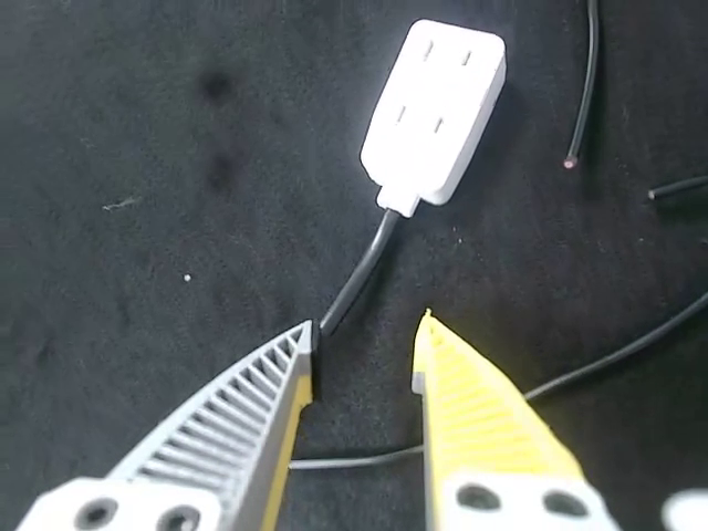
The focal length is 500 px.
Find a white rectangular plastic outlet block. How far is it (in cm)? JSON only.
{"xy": [436, 111], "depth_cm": 15.0}
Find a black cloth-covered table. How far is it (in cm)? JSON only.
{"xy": [133, 221], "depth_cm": 19.8}
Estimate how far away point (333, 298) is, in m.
0.17
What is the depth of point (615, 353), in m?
0.14
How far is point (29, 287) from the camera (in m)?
0.20
